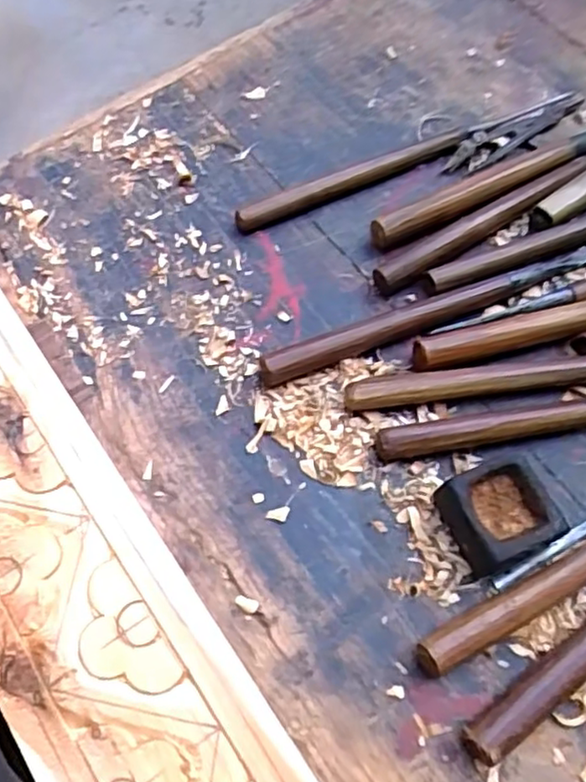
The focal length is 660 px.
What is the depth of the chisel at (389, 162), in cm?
44.0
